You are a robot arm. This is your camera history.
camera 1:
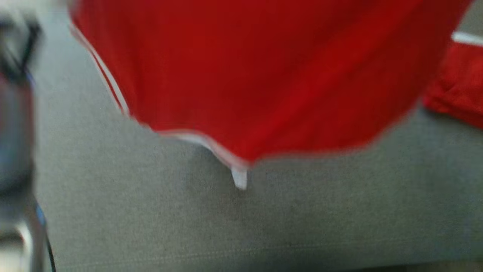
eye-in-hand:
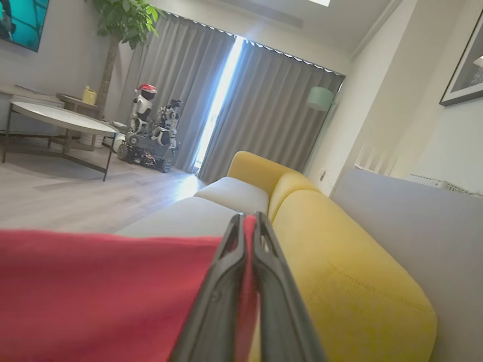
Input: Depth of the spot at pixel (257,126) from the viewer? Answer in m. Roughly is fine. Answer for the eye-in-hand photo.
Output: 3.6 m
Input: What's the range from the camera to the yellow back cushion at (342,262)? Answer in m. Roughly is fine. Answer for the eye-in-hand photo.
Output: 0.5 m
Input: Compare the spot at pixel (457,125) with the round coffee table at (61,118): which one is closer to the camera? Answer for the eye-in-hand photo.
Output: the spot at pixel (457,125)
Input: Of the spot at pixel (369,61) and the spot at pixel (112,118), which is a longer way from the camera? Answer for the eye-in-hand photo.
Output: the spot at pixel (112,118)
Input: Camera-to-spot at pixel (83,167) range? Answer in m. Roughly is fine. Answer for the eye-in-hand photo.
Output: 2.4 m
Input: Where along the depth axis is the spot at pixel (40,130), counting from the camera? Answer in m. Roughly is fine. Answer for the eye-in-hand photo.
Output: 2.4 m
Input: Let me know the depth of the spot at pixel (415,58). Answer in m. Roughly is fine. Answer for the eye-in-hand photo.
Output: 1.5 m
